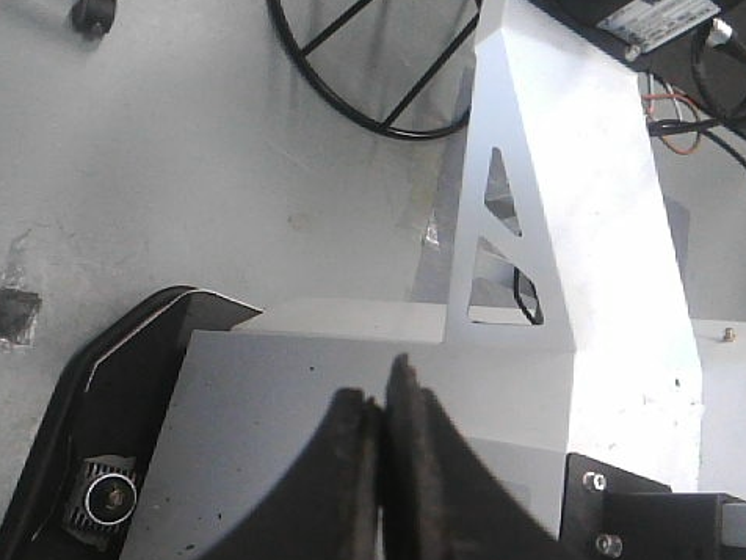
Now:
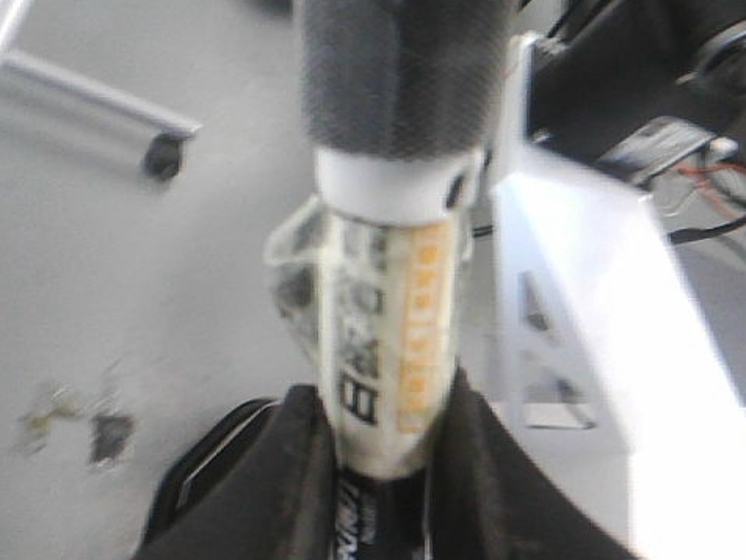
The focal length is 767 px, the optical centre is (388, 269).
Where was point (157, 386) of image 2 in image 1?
[70, 263]
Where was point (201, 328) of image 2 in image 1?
[122, 207]
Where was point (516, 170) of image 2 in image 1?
[504, 25]
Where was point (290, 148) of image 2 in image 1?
[234, 20]
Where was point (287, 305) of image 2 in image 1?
moved
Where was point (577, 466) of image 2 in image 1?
[520, 365]
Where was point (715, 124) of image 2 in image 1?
out of view
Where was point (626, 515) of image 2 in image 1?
[561, 414]
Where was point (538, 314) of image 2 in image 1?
[502, 200]
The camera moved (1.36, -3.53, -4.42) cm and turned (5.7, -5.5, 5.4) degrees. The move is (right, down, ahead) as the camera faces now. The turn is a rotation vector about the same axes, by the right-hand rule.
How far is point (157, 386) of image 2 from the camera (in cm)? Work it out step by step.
In image 1: (70, 263)
Lens distortion: small
Corrected for the turn = (70, 263) rotated by (-5.7, 5.5, -5.4) degrees = (156, 364)
Shift in y = 364 - 386 = -22 px
Pixels from centre = 364 - 269 = 95 px
Depth = (focal length * move down - pixels from centre * move ahead) / shift = (767 * (-3.53) - 95 * (-4.42)) / (-22) = (-2707.51 - (-419.9)) / (-22) = -2287.61 / (-22) = 104.0 cm
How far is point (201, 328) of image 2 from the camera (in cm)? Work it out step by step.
In image 1: (122, 207)
Lens distortion: small
Corrected for the turn = (122, 207) rotated by (-5.7, 5.5, -5.4) degrees = (201, 305)
Shift in y = 305 - 328 = -23 px
Pixels from centre = 305 - 269 = 36 px
Depth = (focal length * move down - pixels from centre * move ahead) / shift = (767 * (-3.53) - 36 * (-4.42)) / (-23) = (-2707.51 - (-159.12)) / (-23) = -2548.39 / (-23) = 110.8 cm
